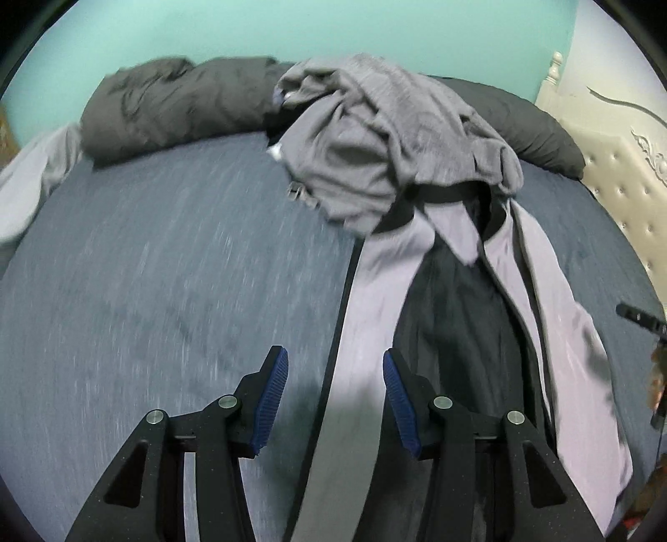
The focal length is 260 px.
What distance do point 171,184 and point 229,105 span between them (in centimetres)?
22.9

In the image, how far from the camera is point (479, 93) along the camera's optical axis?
59.4cm

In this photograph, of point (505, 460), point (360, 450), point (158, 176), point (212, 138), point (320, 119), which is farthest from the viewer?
point (212, 138)

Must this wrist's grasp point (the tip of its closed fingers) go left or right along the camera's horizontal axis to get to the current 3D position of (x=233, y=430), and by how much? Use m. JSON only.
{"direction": "left", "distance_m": 0.031}

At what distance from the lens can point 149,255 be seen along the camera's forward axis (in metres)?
0.310

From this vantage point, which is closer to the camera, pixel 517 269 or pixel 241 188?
pixel 517 269

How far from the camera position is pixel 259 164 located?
45.2cm

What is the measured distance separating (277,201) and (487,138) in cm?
50.5

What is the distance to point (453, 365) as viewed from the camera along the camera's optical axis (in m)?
0.249

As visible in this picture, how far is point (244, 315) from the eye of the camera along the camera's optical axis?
0.893 feet

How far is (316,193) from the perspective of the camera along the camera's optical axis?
14.92 inches

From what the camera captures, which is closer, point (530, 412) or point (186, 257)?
point (530, 412)

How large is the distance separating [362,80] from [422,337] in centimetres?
39.0

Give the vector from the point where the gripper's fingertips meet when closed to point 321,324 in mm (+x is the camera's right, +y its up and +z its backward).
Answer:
(-12, -12, -144)

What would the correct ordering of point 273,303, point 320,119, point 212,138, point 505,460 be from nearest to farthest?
point 505,460 → point 273,303 → point 320,119 → point 212,138

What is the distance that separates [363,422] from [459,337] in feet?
0.481

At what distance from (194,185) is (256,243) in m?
0.218

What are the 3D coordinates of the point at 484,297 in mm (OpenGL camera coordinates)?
(210, -21, -309)

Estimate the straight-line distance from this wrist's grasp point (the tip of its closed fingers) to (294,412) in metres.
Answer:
0.130

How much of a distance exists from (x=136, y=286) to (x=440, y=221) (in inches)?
18.53

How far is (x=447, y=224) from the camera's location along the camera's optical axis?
0.382 m

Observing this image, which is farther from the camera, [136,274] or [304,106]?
[304,106]

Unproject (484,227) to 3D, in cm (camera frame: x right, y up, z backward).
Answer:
(25.9, 9.2, -37.4)

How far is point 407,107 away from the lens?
0.350 meters

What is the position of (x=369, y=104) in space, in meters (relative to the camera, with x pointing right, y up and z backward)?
(0.057, 0.273, -0.324)

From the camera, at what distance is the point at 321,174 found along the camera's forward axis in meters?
0.361

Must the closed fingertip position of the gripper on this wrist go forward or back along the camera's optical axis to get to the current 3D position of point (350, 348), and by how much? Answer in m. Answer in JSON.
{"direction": "forward", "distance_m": 0.114}
